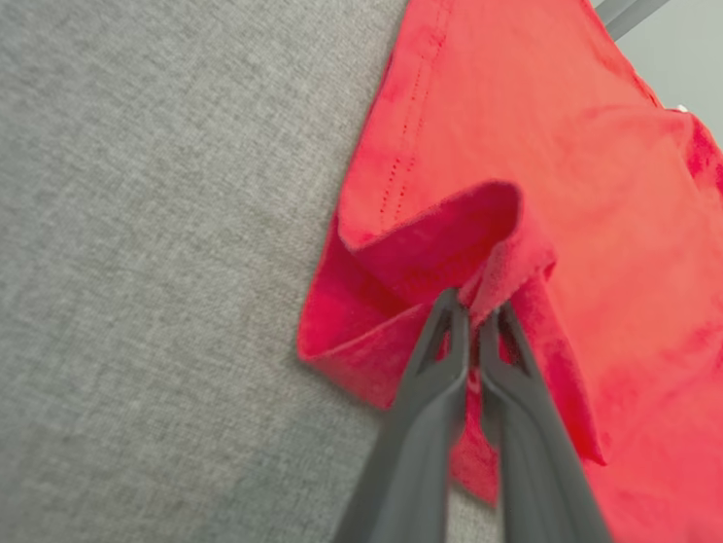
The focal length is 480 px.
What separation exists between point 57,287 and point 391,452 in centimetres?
6.9

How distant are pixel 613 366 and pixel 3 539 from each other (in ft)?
0.55

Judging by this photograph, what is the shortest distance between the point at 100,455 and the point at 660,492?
173 mm

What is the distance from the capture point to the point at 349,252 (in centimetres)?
12.1

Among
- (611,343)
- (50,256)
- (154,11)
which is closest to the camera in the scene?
(50,256)

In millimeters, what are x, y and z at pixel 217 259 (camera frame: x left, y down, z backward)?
(30, -3, -110)

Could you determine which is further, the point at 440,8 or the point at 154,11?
the point at 440,8

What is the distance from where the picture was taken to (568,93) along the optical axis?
213mm

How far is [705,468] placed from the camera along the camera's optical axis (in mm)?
172

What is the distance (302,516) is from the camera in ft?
0.34

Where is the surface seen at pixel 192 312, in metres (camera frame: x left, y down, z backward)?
(0.034, 0.008, -0.105)

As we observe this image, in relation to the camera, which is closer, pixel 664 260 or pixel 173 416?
pixel 173 416

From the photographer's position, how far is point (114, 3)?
117mm

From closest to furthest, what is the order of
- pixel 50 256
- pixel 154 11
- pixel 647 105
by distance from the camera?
pixel 50 256, pixel 154 11, pixel 647 105

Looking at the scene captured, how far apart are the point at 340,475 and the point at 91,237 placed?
0.07 m

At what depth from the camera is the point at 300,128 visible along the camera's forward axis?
5.13 inches

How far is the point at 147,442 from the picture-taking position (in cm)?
9.5

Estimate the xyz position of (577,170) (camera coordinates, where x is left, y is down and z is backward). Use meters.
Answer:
(-0.093, -0.044, -0.191)

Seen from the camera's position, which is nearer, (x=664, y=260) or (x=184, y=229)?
(x=184, y=229)

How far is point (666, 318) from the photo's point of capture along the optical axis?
0.19 meters

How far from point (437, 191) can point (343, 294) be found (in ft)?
0.15

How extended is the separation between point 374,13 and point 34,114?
4.13 inches

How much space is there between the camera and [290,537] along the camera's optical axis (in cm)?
10.1
